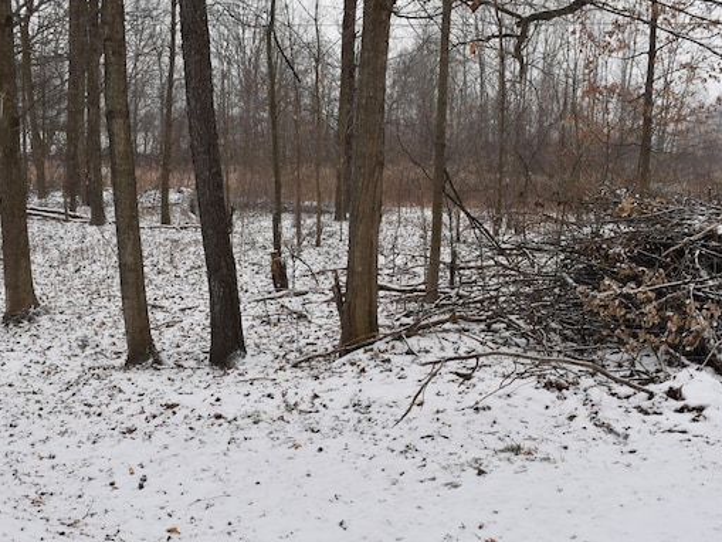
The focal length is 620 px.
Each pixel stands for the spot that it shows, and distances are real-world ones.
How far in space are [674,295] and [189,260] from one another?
1078cm

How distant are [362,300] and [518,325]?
5.49ft

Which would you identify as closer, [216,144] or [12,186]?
[216,144]

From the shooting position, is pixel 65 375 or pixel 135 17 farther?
pixel 135 17

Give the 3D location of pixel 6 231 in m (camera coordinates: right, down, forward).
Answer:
(-5.16, -0.57, 9.00)

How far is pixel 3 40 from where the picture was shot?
8.56m

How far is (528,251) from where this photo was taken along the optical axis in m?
7.45

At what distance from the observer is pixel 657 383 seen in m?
4.98

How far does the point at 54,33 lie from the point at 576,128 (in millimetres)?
14407

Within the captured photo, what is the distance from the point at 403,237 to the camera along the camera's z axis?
16001 millimetres

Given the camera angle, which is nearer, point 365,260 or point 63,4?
point 365,260

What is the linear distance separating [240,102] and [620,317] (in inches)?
869

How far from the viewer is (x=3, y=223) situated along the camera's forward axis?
8959mm

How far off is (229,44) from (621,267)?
57.9 ft

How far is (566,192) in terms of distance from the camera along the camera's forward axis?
7398mm

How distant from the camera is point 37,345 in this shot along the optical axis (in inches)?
322

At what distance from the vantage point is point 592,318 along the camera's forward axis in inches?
241

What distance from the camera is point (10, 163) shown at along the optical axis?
29.0ft

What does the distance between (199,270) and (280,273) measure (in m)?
2.92

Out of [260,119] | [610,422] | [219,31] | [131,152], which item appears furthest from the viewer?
[260,119]

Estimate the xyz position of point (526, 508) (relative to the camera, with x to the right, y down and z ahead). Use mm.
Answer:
(975, 1397, 3611)

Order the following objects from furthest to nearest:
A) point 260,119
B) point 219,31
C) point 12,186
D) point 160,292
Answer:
point 260,119 → point 219,31 → point 160,292 → point 12,186

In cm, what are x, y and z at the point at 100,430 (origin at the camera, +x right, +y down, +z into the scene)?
(-234, 143, 552)
